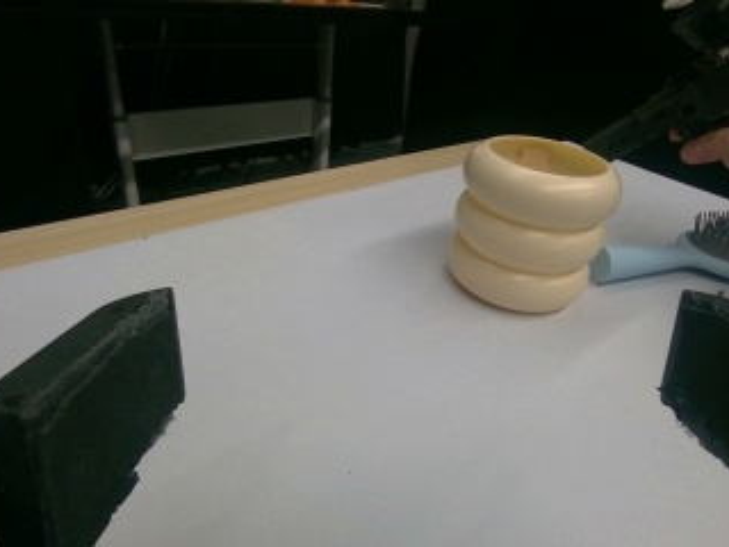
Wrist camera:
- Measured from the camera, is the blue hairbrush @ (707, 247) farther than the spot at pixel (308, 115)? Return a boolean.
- False
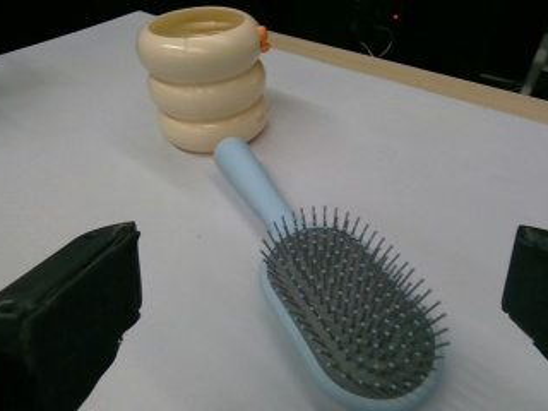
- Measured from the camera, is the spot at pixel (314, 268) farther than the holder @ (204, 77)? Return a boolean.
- False
